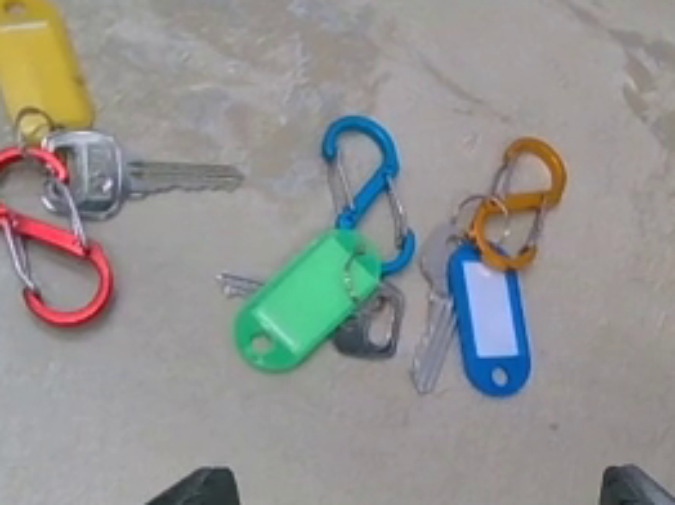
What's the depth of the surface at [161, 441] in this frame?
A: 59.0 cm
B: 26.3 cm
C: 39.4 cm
B
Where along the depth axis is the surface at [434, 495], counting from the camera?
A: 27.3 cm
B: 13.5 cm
A
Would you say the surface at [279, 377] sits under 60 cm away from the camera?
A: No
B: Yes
B
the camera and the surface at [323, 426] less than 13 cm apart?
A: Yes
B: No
B
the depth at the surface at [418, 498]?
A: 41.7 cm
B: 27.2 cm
B
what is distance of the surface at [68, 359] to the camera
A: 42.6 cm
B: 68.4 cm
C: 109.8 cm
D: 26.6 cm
D
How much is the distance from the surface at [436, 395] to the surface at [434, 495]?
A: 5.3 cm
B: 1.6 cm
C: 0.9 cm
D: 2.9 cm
D
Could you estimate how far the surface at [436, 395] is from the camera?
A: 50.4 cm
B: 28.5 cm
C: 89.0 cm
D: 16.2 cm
B
